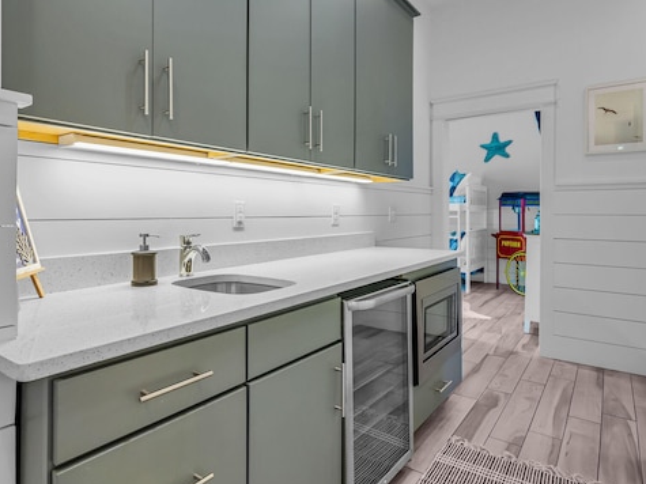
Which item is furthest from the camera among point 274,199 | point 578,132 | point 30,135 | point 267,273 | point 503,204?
point 503,204

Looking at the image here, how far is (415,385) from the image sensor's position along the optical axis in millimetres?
1940

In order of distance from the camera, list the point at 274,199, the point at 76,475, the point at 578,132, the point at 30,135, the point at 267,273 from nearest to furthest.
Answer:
the point at 76,475 → the point at 30,135 → the point at 267,273 → the point at 274,199 → the point at 578,132

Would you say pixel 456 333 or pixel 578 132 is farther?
pixel 578 132

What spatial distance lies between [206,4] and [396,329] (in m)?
1.38

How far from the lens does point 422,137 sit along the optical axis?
12.2ft

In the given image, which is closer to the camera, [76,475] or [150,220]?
[76,475]

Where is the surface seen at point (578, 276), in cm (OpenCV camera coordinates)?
(186, 25, 325)

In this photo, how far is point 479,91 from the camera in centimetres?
359

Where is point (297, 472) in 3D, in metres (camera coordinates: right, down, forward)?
(-0.08, 0.67, 1.24)

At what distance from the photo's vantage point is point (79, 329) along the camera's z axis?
0.86 meters

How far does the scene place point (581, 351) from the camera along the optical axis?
10.6 feet

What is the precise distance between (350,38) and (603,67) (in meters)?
2.09

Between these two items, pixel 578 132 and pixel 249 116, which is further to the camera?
pixel 578 132

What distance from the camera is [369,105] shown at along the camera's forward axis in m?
2.31

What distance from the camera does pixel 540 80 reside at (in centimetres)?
335

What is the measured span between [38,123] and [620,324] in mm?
3576

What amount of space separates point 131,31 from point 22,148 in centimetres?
47

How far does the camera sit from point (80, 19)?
3.40 ft

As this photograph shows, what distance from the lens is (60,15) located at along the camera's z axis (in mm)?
995

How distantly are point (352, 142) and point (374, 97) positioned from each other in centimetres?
37

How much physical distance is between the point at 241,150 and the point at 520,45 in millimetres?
2893

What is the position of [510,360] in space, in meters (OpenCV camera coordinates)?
(1.39, 0.89, 3.27)
